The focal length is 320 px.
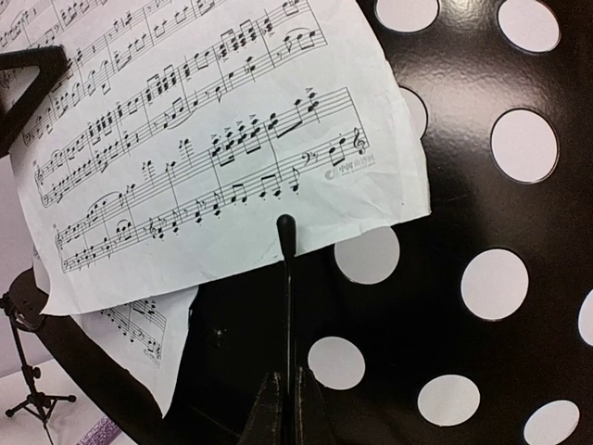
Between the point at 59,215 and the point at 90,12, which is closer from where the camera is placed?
the point at 90,12

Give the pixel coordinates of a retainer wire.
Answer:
(287, 278)

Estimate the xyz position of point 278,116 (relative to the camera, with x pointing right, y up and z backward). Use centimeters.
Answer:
(-0.4, 3.6, -10.4)

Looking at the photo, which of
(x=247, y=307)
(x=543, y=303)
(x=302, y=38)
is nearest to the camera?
(x=543, y=303)

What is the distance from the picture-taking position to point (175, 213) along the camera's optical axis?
0.408 ft

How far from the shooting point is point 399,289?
95 millimetres

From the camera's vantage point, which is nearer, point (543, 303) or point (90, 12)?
point (543, 303)

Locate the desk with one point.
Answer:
[454,199]

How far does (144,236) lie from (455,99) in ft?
0.436

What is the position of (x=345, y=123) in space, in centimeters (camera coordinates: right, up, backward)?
(1.7, 3.1, -9.7)

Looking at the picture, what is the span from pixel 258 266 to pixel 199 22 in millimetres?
100

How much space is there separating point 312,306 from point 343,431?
0.055 m

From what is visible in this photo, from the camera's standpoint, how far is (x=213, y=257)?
122 millimetres

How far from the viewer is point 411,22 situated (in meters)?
0.088

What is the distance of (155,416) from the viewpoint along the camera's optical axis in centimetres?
12.9

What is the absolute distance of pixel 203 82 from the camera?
112 mm

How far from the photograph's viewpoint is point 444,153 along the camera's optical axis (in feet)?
0.287

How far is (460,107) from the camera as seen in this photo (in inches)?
3.29

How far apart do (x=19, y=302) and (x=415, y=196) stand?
279 millimetres
